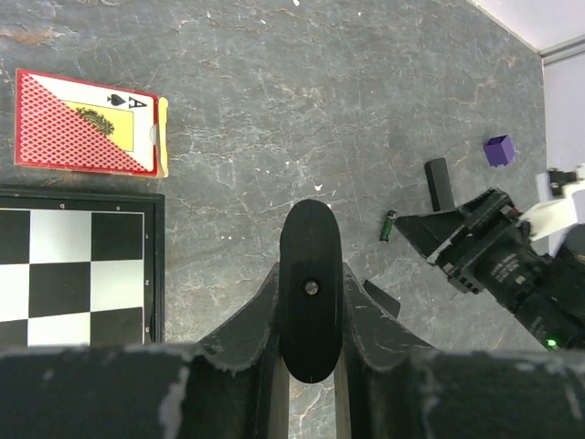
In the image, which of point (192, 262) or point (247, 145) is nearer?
point (192, 262)

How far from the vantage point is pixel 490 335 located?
24.40 inches

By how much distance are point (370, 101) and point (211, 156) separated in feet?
0.752

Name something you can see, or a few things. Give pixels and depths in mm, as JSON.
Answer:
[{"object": "red playing-card box", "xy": [89, 123], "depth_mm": 292}]

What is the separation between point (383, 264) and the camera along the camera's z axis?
0.486 meters

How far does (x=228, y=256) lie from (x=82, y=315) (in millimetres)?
128

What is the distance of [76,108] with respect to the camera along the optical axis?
0.287 metres

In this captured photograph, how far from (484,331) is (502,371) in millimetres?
669

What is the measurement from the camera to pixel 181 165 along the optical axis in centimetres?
34.9

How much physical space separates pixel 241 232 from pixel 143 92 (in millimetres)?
145

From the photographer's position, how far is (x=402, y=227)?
44.1 cm

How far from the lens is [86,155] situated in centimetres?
29.0

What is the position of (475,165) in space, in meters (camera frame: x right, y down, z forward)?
(0.296, -0.087, 0.620)

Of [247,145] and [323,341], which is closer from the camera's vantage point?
[323,341]

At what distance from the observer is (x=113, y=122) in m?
0.300

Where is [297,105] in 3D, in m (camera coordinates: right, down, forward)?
(0.006, -0.122, 0.423)

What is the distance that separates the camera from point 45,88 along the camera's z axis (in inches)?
10.93

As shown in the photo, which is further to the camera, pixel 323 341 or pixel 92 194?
pixel 92 194
